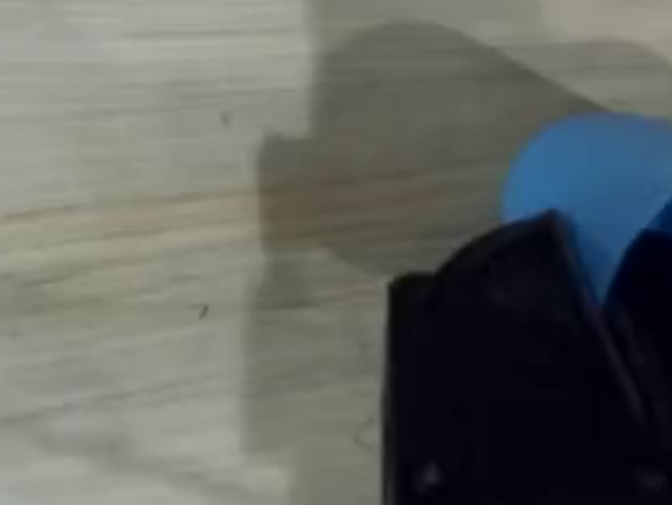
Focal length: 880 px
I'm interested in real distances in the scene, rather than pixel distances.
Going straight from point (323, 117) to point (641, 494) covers 16.7 cm.
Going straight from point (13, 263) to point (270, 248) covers 7.4 cm.
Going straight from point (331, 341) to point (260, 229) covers 4.3 cm.
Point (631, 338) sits 16.1 cm from the camera.
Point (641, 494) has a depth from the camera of 11.2 cm.
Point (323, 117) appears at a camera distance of 25.8 cm.
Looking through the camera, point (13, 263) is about 25.9 cm away.
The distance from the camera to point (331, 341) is 27.9 cm.
